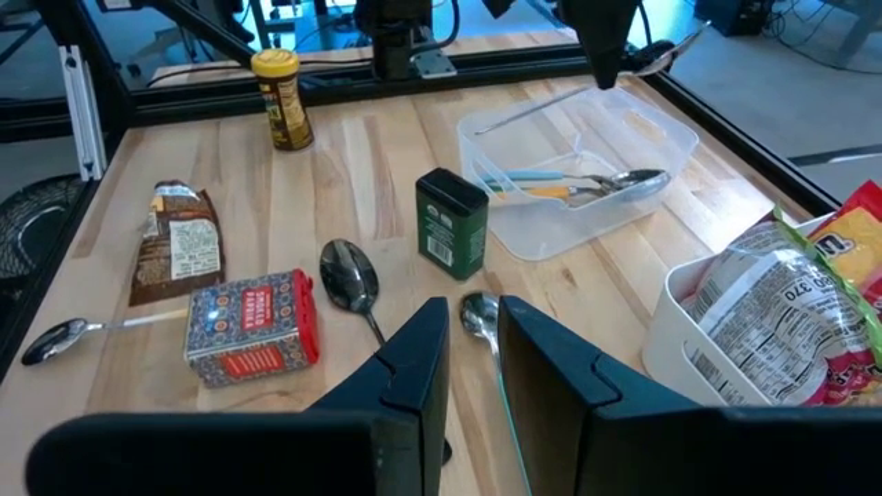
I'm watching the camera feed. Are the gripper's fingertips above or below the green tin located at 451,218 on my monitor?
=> below
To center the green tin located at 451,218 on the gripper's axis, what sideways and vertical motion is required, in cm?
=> left by 0.1 / down by 4.7
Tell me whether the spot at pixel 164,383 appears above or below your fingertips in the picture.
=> below
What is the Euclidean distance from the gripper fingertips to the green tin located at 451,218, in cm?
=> 24.0
